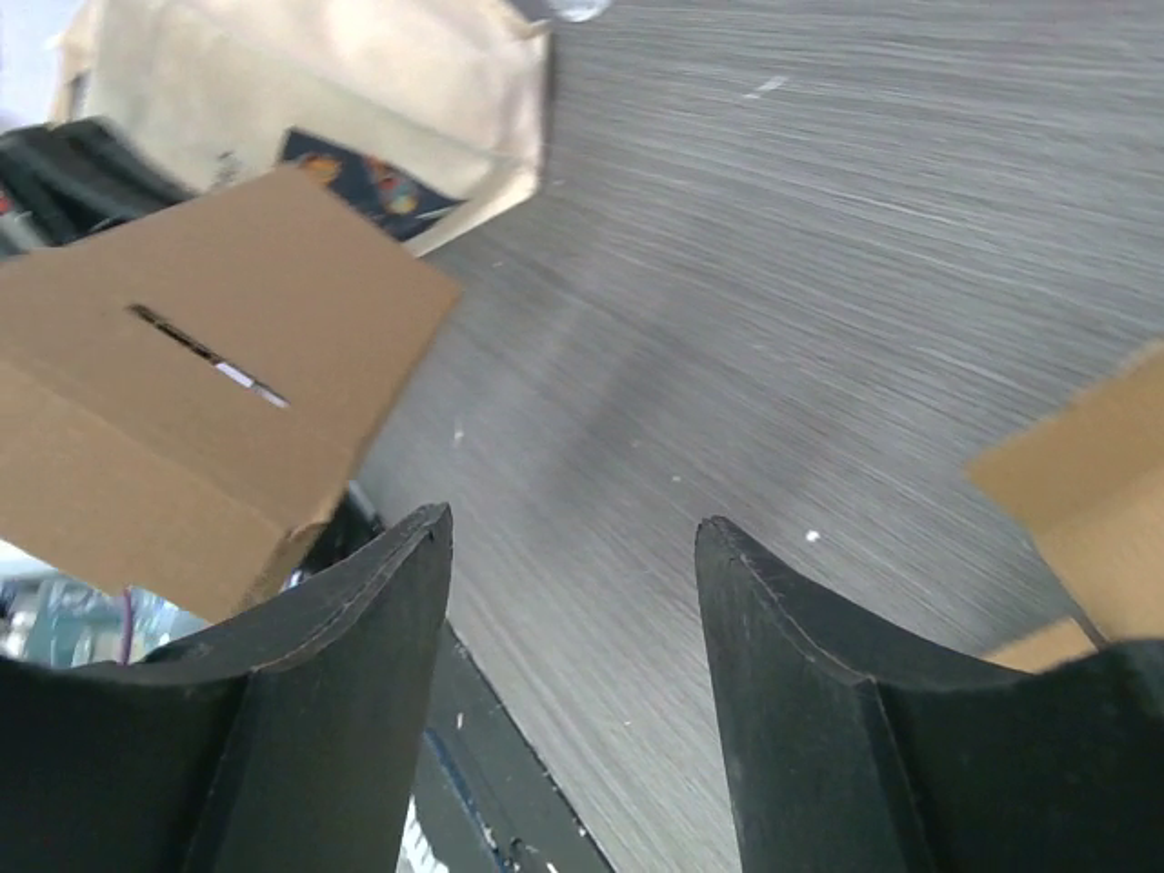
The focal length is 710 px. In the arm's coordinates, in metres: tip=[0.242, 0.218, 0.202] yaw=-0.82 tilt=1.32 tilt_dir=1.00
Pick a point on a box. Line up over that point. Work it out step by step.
Box: pixel (208, 359)
Spot straight below the gripper: (904, 601)
Gap right in the picture ≈ -0.068 m
Gap up in the picture ≈ 0.040 m
Picture right, in the arm's axes = (cos(yaw), sin(yaw)) = (cos(-0.82), sin(-0.82)) = (0.682, -0.731)
Picture up, in the arm's axes = (-sin(yaw), cos(yaw)) = (0.731, 0.682)
Move = gap right × picture right + gap up × picture up = -0.068 × (0.682, -0.731) + 0.040 × (0.731, 0.682) = (-0.017, 0.077) m
New position = tip + move = (0.242, 0.218) + (-0.017, 0.077) = (0.225, 0.295) m
Distance to move = √((-0.017)² + 0.077²) = 0.079 m
Lined up to begin with (within 0.02 m)? 0.079 ≥ 0.02, so no
